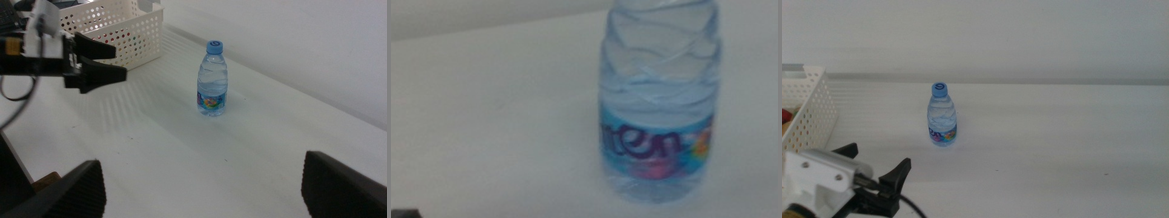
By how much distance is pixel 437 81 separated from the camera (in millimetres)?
451

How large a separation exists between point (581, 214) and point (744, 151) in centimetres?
11.9

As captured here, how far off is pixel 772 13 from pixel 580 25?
7.18 inches

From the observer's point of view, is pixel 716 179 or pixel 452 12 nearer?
pixel 716 179

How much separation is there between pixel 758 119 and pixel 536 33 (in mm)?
208

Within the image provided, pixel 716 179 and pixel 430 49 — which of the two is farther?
pixel 430 49

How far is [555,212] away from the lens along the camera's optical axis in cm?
34.6

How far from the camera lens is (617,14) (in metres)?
0.28

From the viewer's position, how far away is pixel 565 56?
480 millimetres

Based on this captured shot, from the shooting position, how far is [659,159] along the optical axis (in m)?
0.30

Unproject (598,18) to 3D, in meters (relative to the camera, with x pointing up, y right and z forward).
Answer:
(0.083, 0.013, 0.524)

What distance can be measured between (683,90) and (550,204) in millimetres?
120

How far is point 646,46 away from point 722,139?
146 millimetres

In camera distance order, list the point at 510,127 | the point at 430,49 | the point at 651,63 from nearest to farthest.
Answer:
the point at 651,63 → the point at 510,127 → the point at 430,49

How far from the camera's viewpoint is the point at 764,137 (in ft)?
1.28

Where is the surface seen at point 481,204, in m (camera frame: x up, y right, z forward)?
(-0.057, -0.061, 0.351)

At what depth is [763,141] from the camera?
0.39 m

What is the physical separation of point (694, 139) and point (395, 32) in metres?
0.34

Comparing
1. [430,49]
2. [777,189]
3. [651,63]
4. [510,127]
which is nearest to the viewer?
[651,63]

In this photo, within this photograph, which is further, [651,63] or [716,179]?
[716,179]

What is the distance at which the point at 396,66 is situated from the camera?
468 millimetres

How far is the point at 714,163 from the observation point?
0.37 meters

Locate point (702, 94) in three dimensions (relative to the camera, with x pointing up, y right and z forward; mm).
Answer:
(7, 60, 287)
